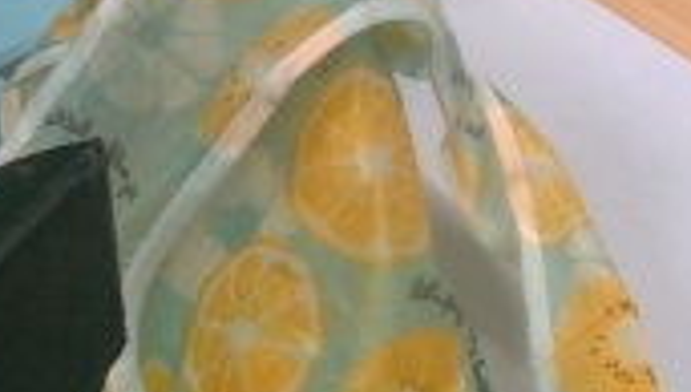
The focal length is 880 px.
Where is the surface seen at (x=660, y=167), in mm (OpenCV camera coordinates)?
(128, -11, 347)

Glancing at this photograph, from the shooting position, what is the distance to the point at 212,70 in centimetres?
24.5

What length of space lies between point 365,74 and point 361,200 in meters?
0.032

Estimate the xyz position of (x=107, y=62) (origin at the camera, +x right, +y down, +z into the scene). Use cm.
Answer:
(-6.3, -3.6, 23.7)

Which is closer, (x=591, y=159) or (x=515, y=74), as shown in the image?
(x=591, y=159)

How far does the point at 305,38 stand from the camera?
219 millimetres

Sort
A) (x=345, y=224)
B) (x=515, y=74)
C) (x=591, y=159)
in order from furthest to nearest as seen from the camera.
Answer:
(x=515, y=74) → (x=591, y=159) → (x=345, y=224)

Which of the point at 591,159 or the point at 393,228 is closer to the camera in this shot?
the point at 393,228

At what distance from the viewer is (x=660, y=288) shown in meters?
0.317

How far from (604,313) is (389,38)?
9.0 cm

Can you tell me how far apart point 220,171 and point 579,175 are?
0.178 meters

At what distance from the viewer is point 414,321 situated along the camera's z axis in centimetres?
22.6

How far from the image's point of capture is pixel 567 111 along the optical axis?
0.369 metres

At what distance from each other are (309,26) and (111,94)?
58 millimetres

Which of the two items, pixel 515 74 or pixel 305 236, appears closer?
pixel 305 236

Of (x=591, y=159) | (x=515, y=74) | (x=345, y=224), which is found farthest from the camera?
(x=515, y=74)

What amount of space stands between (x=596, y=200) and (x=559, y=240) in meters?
0.118

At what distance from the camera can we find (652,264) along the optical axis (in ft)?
1.060

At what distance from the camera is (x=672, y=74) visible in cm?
37.2

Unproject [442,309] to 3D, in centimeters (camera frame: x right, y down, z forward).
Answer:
(2.6, 2.9, 22.9)

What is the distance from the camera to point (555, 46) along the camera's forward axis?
39.8 cm

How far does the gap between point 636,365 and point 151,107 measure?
0.145m

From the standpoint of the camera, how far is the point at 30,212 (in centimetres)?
7.9
